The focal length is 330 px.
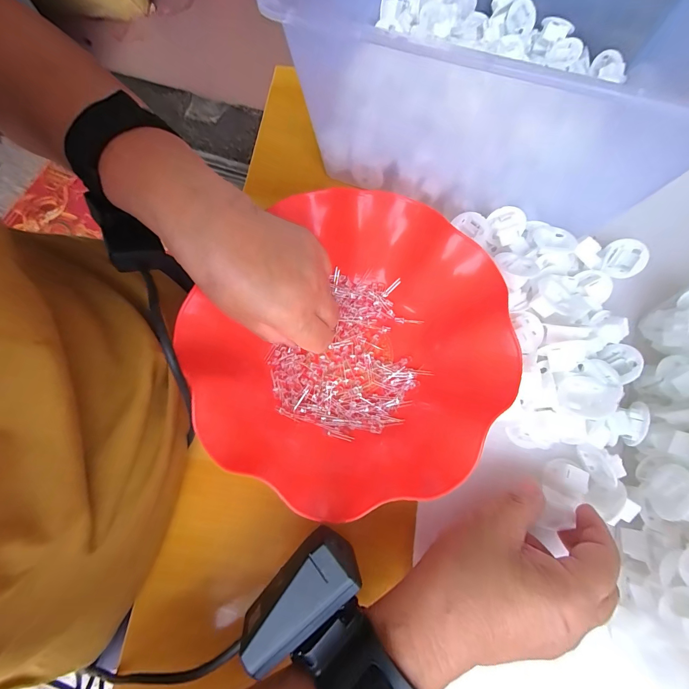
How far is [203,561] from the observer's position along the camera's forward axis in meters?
0.241

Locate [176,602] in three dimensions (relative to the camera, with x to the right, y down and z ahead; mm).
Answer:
(-119, 183, 235)

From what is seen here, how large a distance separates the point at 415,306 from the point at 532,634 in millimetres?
220

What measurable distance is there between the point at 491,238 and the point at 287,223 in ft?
0.579

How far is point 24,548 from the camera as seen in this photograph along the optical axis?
0.151 m

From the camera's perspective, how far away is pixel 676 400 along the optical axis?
0.784 ft

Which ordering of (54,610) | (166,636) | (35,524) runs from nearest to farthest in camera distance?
(35,524)
(54,610)
(166,636)

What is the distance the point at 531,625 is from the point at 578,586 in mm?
31

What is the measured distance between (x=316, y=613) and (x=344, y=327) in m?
0.196

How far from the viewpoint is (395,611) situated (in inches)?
6.68

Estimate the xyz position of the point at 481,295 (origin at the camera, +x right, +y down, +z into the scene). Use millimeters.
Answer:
(102, -37, 248)

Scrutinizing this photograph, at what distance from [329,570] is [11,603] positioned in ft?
0.518

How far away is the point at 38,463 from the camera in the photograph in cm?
16.1

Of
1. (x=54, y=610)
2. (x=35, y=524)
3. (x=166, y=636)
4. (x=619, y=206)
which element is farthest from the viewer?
(x=619, y=206)

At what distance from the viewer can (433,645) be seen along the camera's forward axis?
15.9cm

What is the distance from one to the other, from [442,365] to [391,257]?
10.2cm

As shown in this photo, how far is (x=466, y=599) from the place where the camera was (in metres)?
0.166

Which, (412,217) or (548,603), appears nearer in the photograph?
(548,603)

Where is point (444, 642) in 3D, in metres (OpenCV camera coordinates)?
(0.048, 0.143, 0.159)

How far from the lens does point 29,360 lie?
0.162 meters

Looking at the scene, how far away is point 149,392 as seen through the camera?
22.2 cm

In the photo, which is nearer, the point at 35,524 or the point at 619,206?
the point at 35,524

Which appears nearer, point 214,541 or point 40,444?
point 40,444
